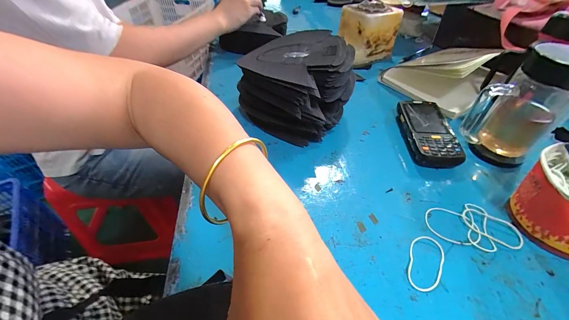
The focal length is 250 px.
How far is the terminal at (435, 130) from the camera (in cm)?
41.7
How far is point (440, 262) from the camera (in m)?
0.273
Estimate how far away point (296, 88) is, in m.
0.376
